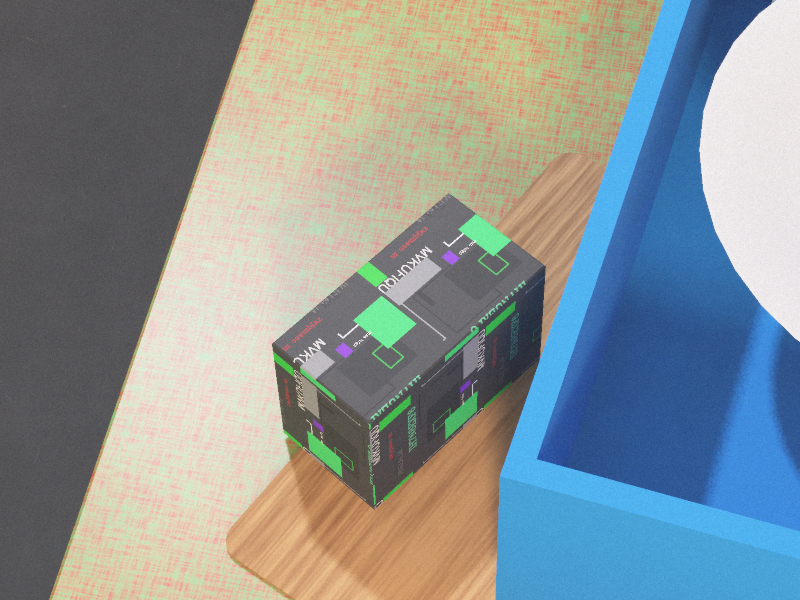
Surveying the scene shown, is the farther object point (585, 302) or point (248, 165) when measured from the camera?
point (248, 165)

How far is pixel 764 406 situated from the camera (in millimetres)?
1016

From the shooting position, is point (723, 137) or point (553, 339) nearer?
point (553, 339)

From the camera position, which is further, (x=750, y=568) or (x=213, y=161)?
(x=213, y=161)

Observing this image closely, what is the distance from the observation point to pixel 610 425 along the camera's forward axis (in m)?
1.011

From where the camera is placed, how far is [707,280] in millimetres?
1057

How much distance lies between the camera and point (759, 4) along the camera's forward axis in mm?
1156

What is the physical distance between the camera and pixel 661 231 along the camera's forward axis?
3.523ft

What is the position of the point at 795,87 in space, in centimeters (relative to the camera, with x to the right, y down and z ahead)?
(18.8, -10.1, 101.4)

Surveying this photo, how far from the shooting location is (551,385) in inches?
34.95

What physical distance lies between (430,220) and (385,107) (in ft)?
0.521

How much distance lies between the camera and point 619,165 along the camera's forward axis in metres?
0.951

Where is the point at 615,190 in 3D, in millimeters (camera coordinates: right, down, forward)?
(95, -48, 943)

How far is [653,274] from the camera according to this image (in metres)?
1.059

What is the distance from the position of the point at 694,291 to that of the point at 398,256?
6.56 inches

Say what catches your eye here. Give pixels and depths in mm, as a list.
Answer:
- box (410, 349): 946 mm

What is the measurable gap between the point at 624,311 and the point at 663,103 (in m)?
0.109

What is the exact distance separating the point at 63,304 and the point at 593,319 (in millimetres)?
1001
